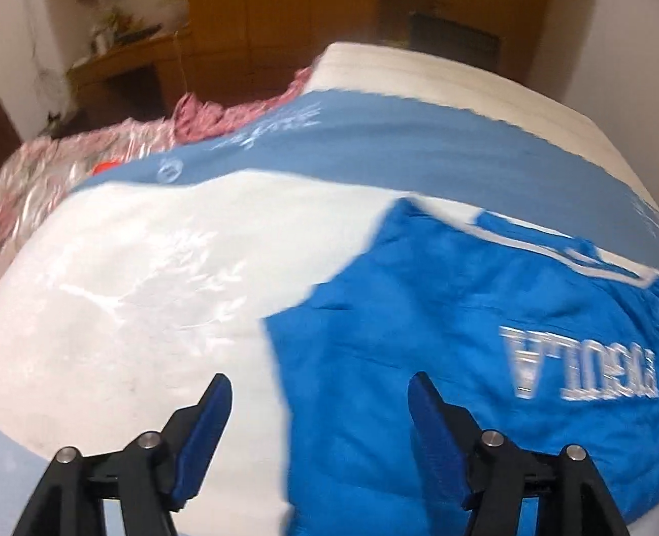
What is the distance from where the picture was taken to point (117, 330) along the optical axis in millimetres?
227

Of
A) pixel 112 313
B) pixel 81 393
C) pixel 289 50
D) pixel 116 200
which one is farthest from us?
pixel 289 50

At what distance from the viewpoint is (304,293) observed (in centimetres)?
24.5

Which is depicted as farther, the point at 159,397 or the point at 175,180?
the point at 175,180

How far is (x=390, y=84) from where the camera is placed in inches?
21.12

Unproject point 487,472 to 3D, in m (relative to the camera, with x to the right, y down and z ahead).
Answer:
(0.040, 0.050, 0.059)

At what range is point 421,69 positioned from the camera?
63.5cm

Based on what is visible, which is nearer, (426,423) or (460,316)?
(426,423)

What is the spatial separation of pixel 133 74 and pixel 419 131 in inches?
84.00

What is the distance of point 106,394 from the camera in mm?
195

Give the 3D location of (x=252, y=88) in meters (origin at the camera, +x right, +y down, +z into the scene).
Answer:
(-0.464, -1.127, 1.685)

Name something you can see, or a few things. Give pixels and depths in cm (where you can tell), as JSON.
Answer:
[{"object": "white-and-blue bedsheet", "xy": [142, 279], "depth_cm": 25.7}, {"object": "cluttered wooden desk", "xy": [116, 59]}, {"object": "blue puffer jacket", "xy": [447, 356], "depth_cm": 17.6}]

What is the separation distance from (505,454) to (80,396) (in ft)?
0.97

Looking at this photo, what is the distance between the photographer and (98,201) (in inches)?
12.80

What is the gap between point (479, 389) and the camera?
0.17 meters

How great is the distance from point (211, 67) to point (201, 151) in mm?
1707

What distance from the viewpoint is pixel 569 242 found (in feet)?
0.95

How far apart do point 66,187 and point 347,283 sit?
1215 mm
